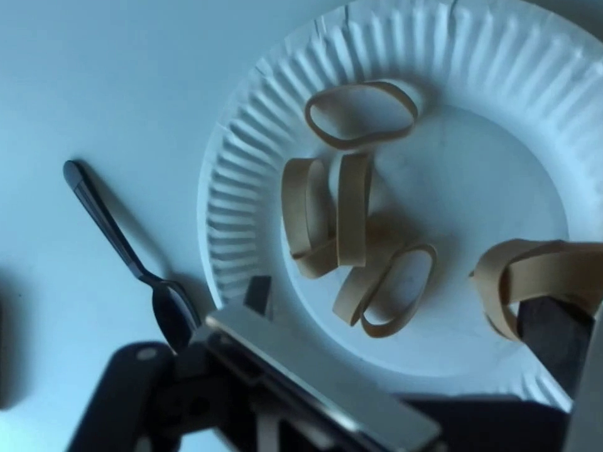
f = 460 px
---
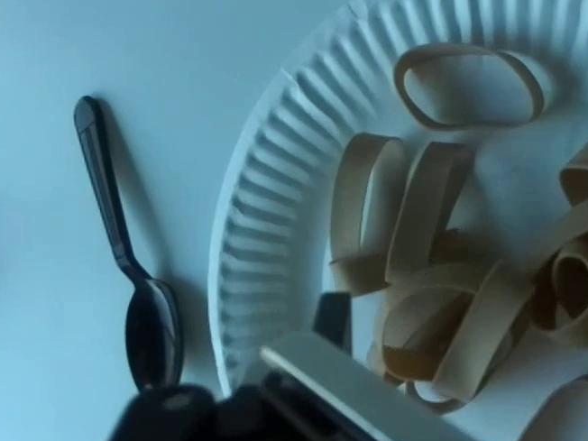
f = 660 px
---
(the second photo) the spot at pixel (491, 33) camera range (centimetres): 21.9
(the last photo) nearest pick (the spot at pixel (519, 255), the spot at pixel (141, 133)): spot at pixel (519, 255)
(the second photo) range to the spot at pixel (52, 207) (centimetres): 35.9
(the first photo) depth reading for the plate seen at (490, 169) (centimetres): 20.7
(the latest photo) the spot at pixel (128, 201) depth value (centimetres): 32.9
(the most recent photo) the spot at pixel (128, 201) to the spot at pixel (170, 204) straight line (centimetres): 2.7
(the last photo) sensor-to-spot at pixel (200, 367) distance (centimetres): 29.7
